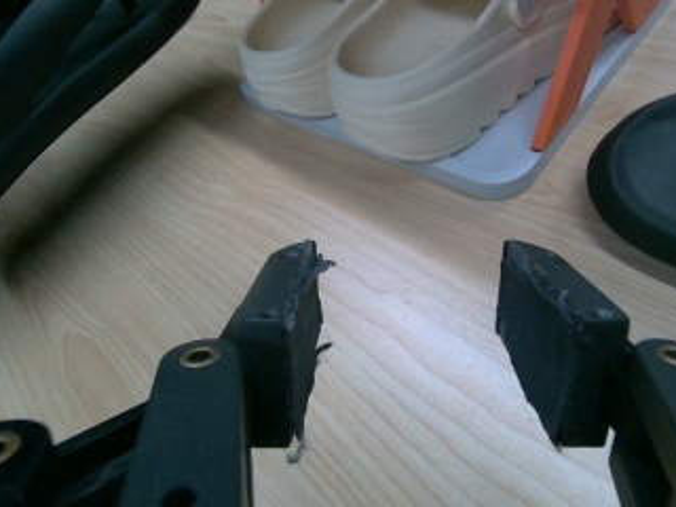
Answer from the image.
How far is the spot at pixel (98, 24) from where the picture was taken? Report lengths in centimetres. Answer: roughly 29.8 cm
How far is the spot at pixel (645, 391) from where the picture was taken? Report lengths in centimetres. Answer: roughly 6.1 cm
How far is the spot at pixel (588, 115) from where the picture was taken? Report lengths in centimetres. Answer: roughly 24.6 cm
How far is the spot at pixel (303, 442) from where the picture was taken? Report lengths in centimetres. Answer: roughly 19.7 cm
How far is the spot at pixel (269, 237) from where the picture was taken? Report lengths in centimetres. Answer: roughly 27.3 cm
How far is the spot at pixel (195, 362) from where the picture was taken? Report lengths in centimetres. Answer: roughly 7.1 cm
